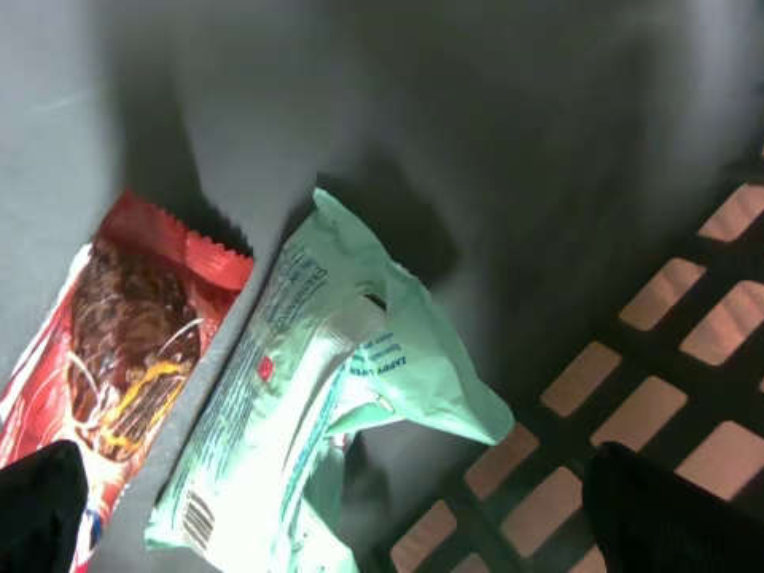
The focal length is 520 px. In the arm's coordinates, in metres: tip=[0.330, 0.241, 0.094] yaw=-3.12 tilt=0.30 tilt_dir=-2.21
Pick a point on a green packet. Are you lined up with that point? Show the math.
Green packet: pixel (346, 366)
Spot straight below the gripper: (306, 401)
Gap right in the picture ~ 0.009 m
Gap up in the picture ~ 0.010 m
Picture right, in the arm's axes = (cos(yaw), sin(yaw)) = (cos(-3.12), sin(-3.12)) = (-1.000, -0.022)
Picture up, in the arm's axes = (-sin(yaw), cos(yaw)) = (0.022, -1.000)
Move = gap right * picture right + gap up * picture up = 0.009 * (-1.000, -0.022) + 0.010 * (0.022, -1.000) = (-0.009, -0.010) m
Goal = tip + move = (0.330, 0.241) + (-0.009, -0.010) = (0.321, 0.231) m
Distance to move = sqrt((-0.009)**2 + (-0.010)**2) = 0.013 m
Lined up (within 0.02 m)? 0.013 < 0.02, so yes
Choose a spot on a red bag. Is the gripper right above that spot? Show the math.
Red bag: pixel (155, 284)
Spot straight below the gripper: (306, 401)
Gap right in the picture ~ -0.035 m
Gap up in the picture ~ 0.025 m
Picture right, in the arm's axes = (cos(yaw), sin(yaw)) = (cos(-3.12), sin(-3.12)) = (-1.000, -0.022)
Picture up, in the arm's axes = (-sin(yaw), cos(yaw)) = (0.022, -1.000)
Move = gap right * picture right + gap up * picture up = -0.035 * (-1.000, -0.022) + 0.025 * (0.022, -1.000) = (0.036, -0.024) m
Goal = tip + move = (0.330, 0.241) + (0.036, -0.024) = (0.366, 0.217) m
Distance to move = sqrt(0.036**2 + (-0.024)**2) = 0.043 m
Lined up (within 0.02 m)? 0.043 >= 0.02, so no
